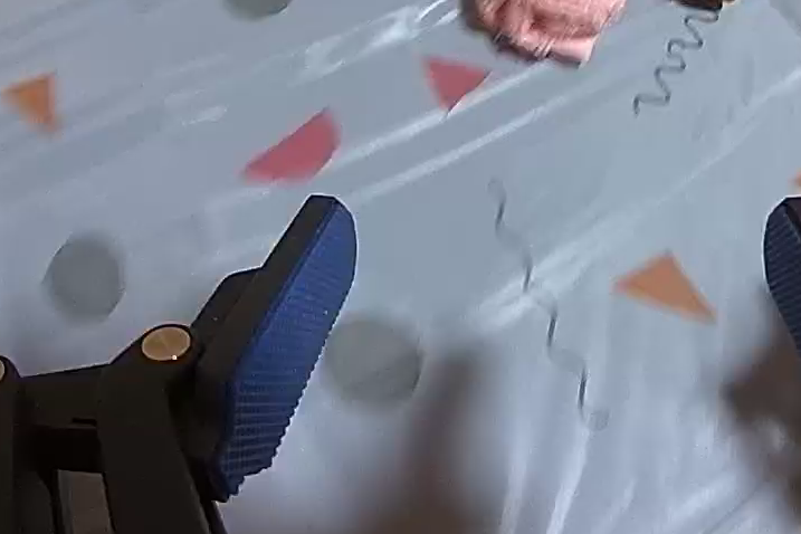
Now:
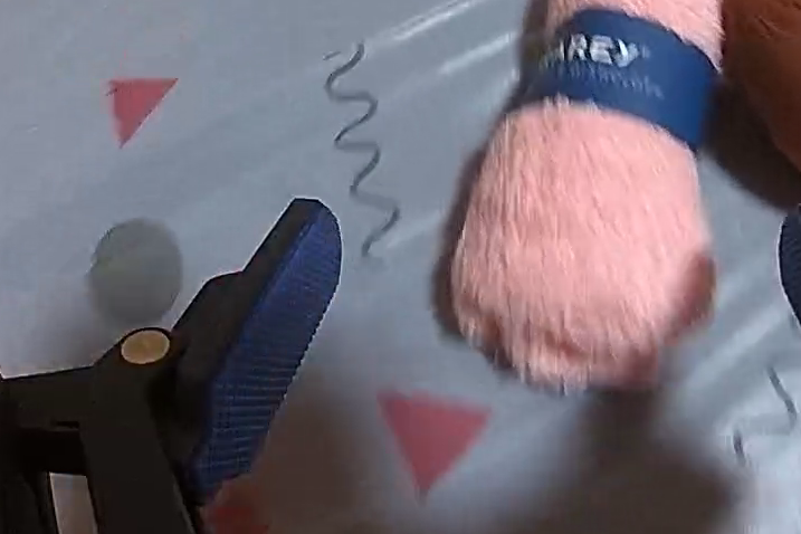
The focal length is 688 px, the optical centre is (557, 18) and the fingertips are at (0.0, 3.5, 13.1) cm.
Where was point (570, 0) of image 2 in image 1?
out of view
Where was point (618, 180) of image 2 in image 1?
out of view
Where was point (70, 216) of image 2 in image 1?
out of view
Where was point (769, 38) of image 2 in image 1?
out of view
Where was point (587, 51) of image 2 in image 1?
out of view
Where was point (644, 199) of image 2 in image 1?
out of view
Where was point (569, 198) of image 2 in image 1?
out of view
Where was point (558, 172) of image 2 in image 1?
out of view
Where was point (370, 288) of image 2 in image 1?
[421, 0]
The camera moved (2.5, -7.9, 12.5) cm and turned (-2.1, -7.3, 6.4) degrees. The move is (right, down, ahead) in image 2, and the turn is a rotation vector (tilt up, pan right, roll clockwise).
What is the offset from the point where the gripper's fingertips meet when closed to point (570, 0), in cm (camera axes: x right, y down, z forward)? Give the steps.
Same point in image 1: out of view, so can't triangulate
Depth: about 17.3 cm
Right of the camera = (x - centre x) * depth / focal length = (570 - 557) * 17.3 / 688 = 0.3 cm
Down from the camera = (y - centre y) * depth / focal length = (0 - 18) * 17.3 / 688 = -0.5 cm
From the fingertips = (right, down, depth) - fingertips = (0.3, -0.5, 17.3) - (0.0, 3.5, 13.1) = (0.3, -4.0, 4.2) cm
Between the fingers? no
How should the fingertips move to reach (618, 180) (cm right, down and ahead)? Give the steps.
Same point in image 1: out of view, so can't triangulate
Depth: about 14.0 cm
Right of the camera = (x - centre x) * depth / focal length = (618 - 557) * 14.0 / 688 = 1.2 cm
Down from the camera = (y - centre y) * depth / focal length = (180 - 18) * 14.0 / 688 = 3.3 cm
From the fingertips = (right, down, depth) - fingertips = (1.2, 3.3, 14.0) - (0.0, 3.5, 13.1) = (1.2, -0.2, 0.9) cm
Between the fingers? maybe
